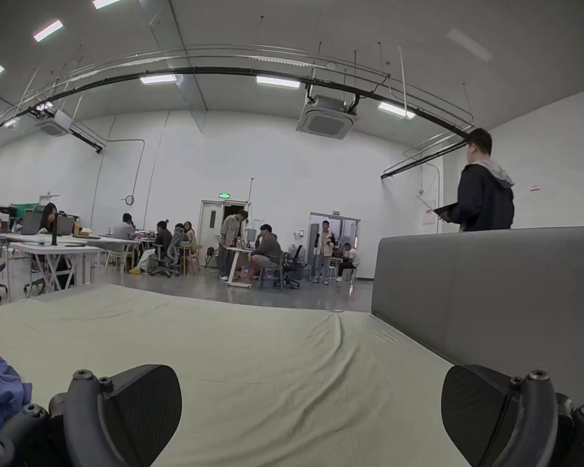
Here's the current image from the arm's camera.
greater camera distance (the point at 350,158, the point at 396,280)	The point at 350,158
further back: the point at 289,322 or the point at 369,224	The point at 369,224
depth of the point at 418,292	0.94 m
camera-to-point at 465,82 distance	3.80 m
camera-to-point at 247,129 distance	7.30 m
